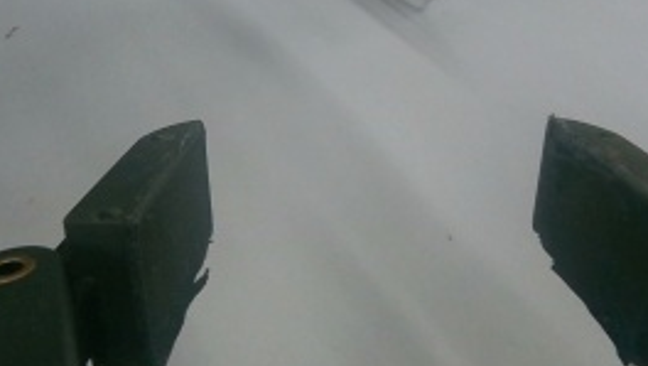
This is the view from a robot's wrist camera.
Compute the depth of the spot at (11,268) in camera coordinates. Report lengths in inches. About 2.8 in from the camera.
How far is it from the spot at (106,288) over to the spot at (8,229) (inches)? Roughly 6.4 in in a straight line.
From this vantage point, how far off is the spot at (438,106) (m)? Around 0.215 m.
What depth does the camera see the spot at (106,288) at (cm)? I'd estimate 7.3 cm.
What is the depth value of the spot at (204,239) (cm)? I'd say 9.8 cm.
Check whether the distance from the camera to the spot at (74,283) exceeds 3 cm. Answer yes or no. Yes
